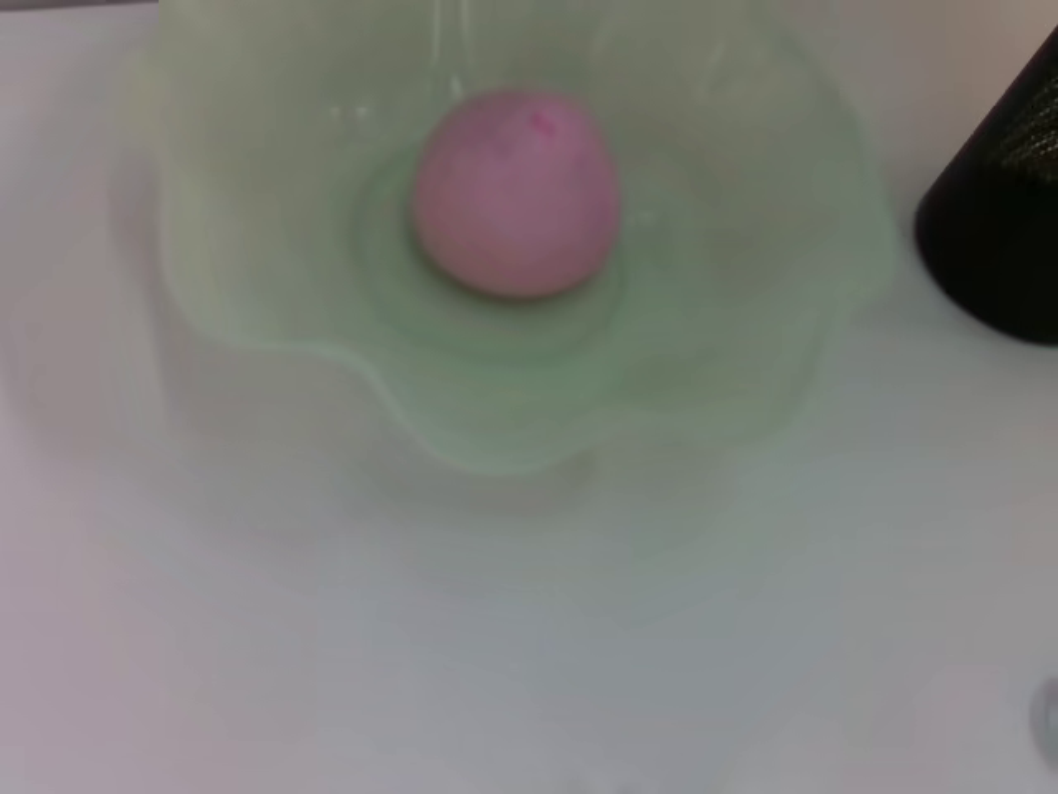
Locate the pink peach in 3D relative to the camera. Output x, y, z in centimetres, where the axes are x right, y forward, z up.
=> (0.0, 28.9, 5.9)
